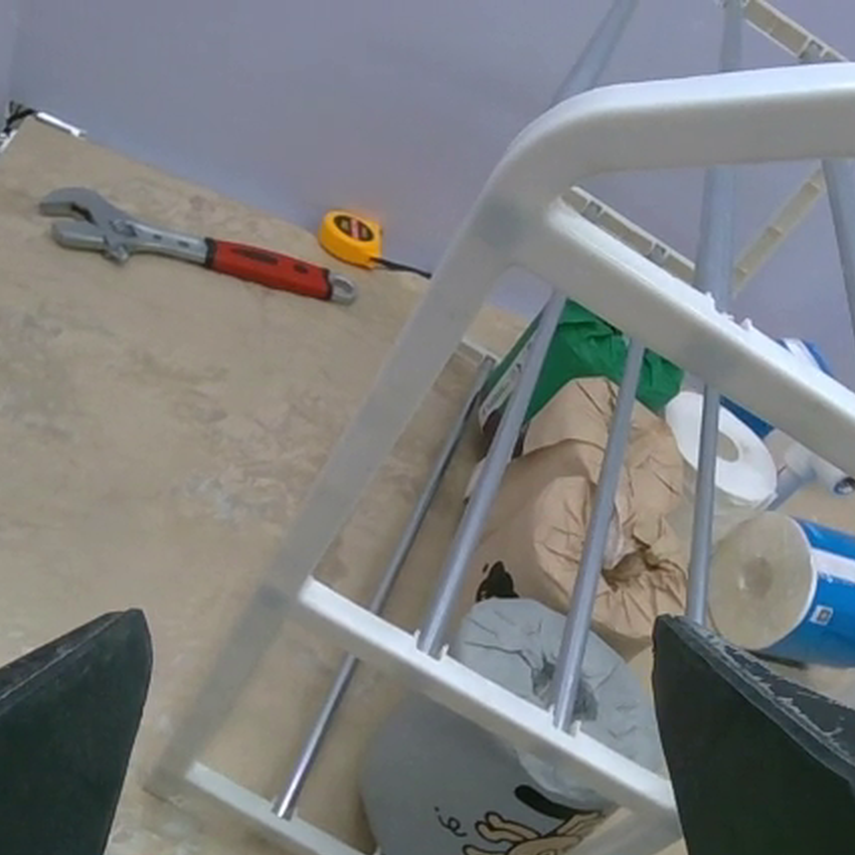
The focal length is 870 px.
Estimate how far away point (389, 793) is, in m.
0.413
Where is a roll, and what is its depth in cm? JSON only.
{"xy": [805, 598], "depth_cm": 63.1}
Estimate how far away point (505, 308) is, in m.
0.870
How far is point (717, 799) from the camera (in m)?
0.113
